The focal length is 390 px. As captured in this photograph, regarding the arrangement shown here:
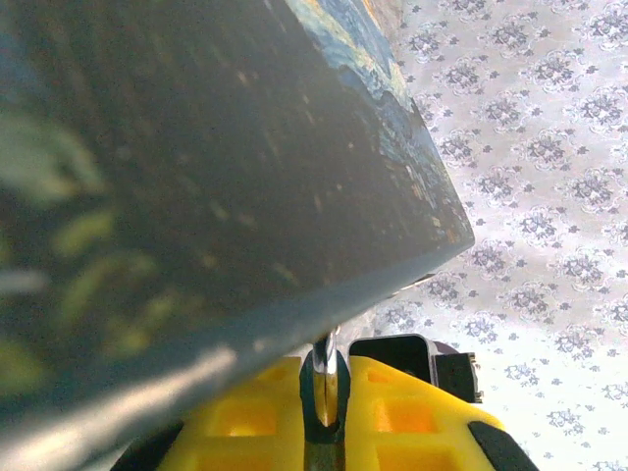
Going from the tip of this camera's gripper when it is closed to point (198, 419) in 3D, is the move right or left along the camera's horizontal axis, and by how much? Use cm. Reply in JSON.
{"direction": "left", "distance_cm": 2.1}

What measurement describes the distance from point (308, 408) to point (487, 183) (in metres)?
0.613

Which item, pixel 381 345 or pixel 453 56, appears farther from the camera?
pixel 453 56

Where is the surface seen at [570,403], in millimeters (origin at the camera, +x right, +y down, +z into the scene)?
(379, 253, 573)

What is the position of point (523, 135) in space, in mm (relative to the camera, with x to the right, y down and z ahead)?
(316, -155, 589)

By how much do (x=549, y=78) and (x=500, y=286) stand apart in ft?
1.060

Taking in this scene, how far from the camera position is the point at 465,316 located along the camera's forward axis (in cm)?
62.7

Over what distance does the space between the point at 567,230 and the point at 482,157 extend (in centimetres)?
16.6

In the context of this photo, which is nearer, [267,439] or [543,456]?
[267,439]

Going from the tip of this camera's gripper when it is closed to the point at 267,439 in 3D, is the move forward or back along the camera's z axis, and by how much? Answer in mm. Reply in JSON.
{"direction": "back", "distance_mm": 34}

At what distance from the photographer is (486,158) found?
61.0 cm

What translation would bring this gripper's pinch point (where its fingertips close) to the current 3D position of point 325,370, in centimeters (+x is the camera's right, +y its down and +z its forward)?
(0.0, -0.9, -1.9)

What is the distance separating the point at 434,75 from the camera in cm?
63.7

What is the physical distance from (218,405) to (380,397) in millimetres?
29

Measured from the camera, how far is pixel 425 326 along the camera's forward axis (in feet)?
2.135

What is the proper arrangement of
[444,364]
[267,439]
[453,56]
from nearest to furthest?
[267,439], [444,364], [453,56]

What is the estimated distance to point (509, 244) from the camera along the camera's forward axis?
60.0cm

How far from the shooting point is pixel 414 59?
25.53 inches

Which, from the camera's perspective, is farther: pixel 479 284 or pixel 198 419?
pixel 479 284

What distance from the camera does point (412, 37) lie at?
2.127ft

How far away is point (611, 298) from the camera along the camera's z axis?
1.809 feet

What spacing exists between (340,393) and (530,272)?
1.989ft

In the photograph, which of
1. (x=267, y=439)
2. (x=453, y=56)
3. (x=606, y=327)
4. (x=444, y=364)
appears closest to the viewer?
(x=267, y=439)

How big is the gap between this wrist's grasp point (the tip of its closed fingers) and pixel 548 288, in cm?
60.2

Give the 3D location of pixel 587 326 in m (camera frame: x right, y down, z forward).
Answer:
(0.397, 0.133, 0.563)

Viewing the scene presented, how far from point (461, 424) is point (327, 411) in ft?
0.080

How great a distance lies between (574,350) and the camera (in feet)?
1.870
